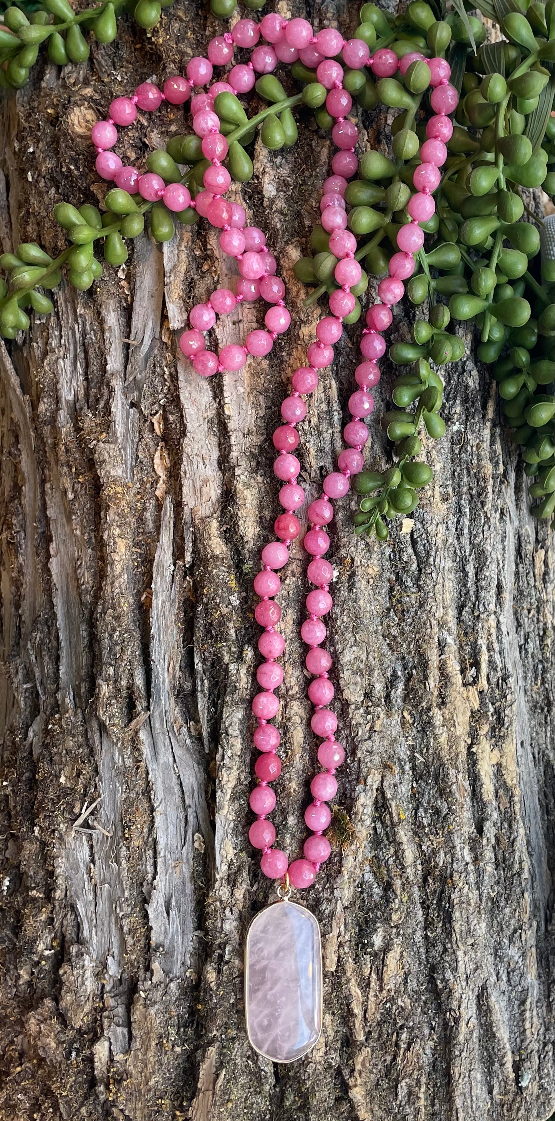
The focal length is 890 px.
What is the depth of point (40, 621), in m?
0.269
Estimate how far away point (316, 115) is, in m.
0.257
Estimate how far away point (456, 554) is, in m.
0.276
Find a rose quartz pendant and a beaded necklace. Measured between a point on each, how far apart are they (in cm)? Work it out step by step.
Rose quartz pendant: at (283, 982), depth ~ 25.2 cm
Beaded necklace: at (257, 273), depth ~ 25.3 cm
Gap in the image plane ~ 20.2 cm
Depth gap = 25.3 - 25.2 = 0.1 cm
Distance = sqrt(gap in the image plane**2 + depth gap**2) = sqrt(20.2**2 + 0.1**2) = 20.2 cm
